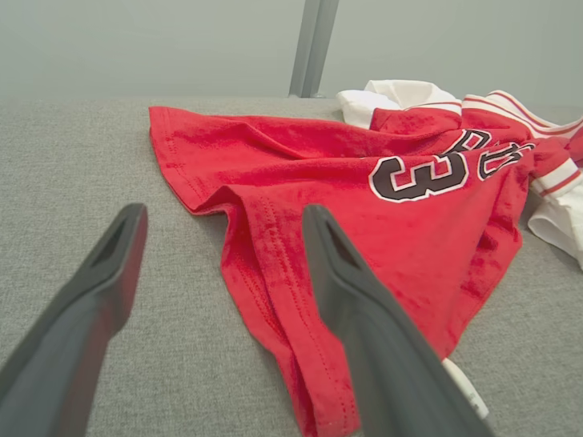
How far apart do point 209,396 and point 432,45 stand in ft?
2.880

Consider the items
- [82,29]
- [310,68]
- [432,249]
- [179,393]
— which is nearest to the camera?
[179,393]

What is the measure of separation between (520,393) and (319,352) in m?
0.103

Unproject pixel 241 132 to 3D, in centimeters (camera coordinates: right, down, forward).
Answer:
(-4.0, -7.1, 32.2)

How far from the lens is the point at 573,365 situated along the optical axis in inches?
9.28

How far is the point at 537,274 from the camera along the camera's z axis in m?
0.282

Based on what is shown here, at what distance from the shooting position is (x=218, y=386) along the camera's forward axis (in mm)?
181

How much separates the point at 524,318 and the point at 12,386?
26.4 cm

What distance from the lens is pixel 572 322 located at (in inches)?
10.13

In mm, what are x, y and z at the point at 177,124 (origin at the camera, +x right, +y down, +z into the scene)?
(-93, -77, 311)

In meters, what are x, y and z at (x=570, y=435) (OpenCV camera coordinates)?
(0.129, 0.101, 0.208)

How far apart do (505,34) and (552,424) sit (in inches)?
36.04

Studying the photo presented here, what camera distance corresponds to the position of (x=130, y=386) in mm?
170

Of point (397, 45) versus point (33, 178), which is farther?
point (397, 45)

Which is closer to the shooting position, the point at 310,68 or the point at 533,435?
the point at 533,435

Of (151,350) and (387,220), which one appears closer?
(151,350)

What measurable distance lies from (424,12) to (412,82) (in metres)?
0.513

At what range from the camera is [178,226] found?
0.248m

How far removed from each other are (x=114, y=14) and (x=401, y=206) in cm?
56.8

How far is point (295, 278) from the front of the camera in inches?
8.80

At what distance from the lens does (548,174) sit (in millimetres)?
299

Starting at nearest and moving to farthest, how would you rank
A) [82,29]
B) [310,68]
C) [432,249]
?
1. [432,249]
2. [82,29]
3. [310,68]

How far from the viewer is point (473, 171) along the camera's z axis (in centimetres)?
31.5
